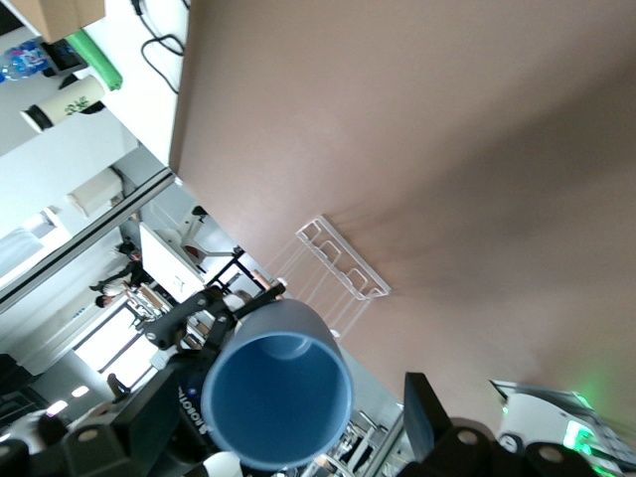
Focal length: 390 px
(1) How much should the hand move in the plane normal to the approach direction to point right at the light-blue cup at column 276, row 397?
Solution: Move the gripper 0.020 m left and 0.069 m down.
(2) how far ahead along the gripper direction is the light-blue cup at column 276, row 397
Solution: 0.110 m from the fingertips.
